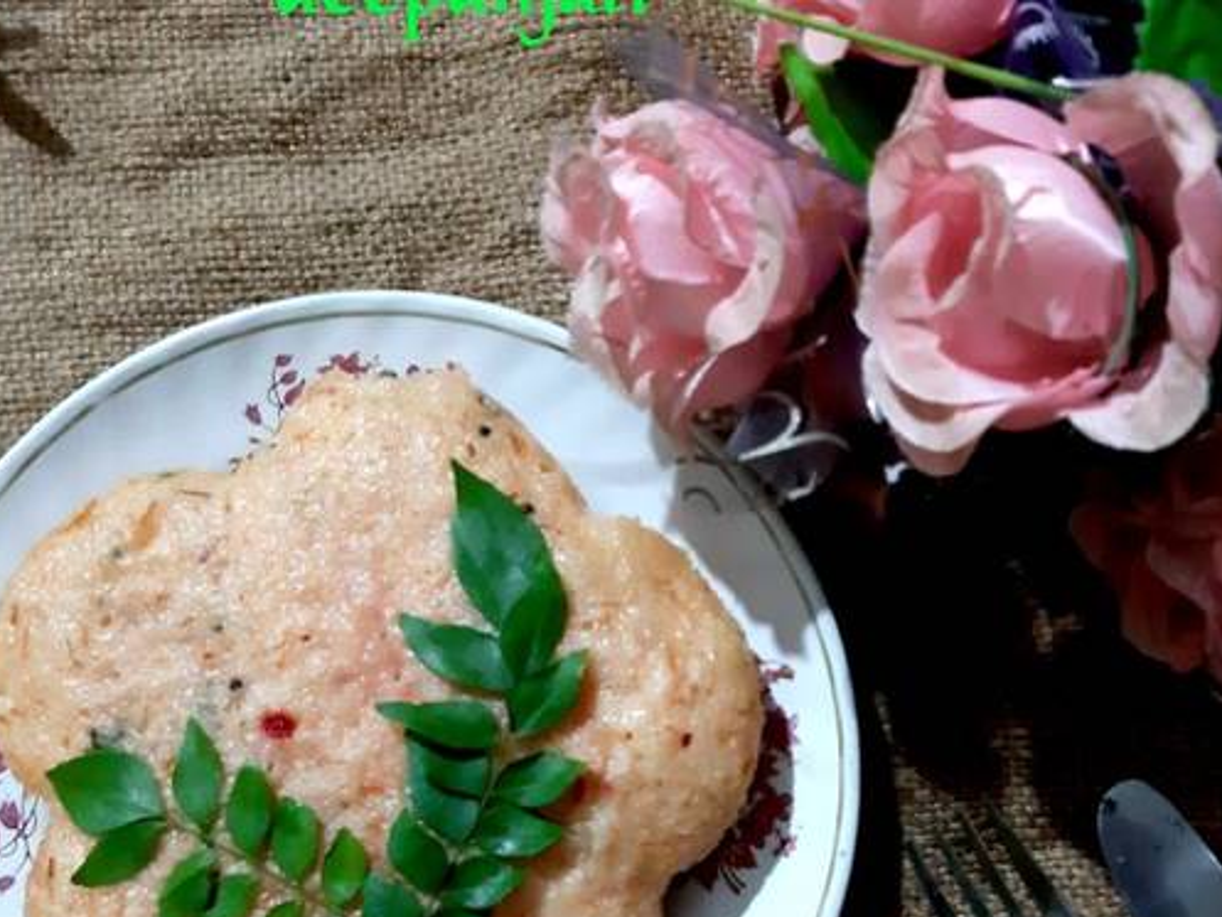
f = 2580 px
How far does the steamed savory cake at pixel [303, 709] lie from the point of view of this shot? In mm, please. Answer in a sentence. The depth of the steamed savory cake at pixel [303, 709] is 626mm.
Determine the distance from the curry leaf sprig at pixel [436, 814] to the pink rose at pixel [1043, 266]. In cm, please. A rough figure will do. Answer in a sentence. As the crow flies, the curry leaf sprig at pixel [436, 814] to the pink rose at pixel [1043, 266] is 20cm.
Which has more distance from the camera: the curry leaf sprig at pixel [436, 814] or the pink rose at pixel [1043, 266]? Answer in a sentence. Of the pair the pink rose at pixel [1043, 266] and the curry leaf sprig at pixel [436, 814], the one farther out is the curry leaf sprig.
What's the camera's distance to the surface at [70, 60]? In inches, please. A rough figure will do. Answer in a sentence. The surface at [70, 60] is at a depth of 27in.
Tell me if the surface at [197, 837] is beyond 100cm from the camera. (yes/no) No
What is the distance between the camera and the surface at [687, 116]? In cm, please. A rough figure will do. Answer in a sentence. The z-distance from the camera to the surface at [687, 116] is 56cm.
